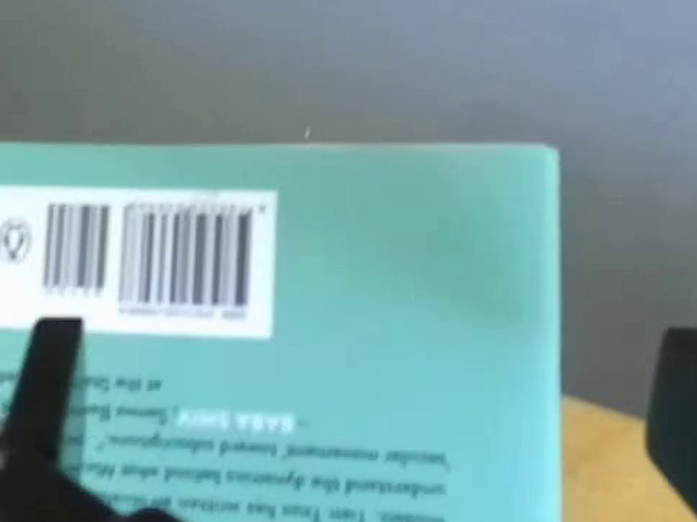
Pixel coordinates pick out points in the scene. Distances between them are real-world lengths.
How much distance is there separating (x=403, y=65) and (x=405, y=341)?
0.29 meters

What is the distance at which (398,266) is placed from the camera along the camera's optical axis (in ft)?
0.65

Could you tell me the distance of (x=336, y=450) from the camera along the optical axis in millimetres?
192

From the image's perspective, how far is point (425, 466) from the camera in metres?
0.19

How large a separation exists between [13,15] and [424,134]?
19.9cm

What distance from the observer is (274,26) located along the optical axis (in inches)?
18.77

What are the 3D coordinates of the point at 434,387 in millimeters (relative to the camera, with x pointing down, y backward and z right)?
(23, -194, 15)

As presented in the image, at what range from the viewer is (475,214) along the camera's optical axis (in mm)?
199

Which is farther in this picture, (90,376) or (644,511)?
(644,511)

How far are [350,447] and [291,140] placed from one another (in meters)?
0.29

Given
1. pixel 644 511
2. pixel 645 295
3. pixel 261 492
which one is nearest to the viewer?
pixel 261 492

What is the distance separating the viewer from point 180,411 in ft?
0.63

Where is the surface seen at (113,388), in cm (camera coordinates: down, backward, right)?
(2.4, -19.3, -4.4)

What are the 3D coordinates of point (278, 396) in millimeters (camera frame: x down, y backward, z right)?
(25, -193, -13)

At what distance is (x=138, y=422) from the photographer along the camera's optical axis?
19.2 centimetres

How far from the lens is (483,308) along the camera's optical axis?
196mm

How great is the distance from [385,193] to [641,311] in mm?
279

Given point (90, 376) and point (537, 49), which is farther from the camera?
point (537, 49)

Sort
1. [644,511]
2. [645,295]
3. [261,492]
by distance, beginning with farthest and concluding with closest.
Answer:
[645,295] → [644,511] → [261,492]

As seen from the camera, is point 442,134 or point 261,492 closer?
point 261,492

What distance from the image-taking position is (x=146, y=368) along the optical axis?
7.64 inches

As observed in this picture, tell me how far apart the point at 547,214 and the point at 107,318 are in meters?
0.08

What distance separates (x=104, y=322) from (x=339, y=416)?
47mm
